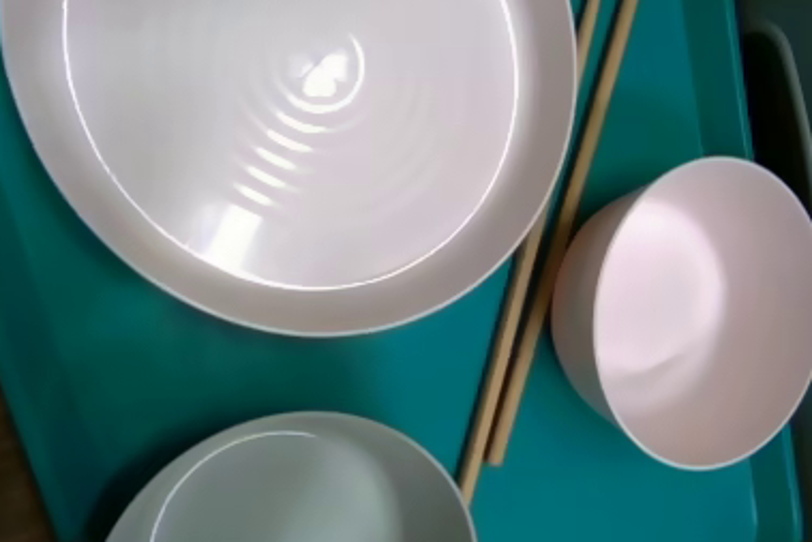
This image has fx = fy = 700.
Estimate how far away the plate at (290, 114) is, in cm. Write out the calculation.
Real size ≈ 18.0 cm
Edge pixels: (31, 138), (568, 138)
Apparent size = 568 - 31 = 537 px
Depth = focal length × real size / apparent size = 700 × 18.0 / 537 = 23.5 cm
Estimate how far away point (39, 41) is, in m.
0.206
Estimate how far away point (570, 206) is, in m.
0.287
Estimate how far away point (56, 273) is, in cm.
22.0
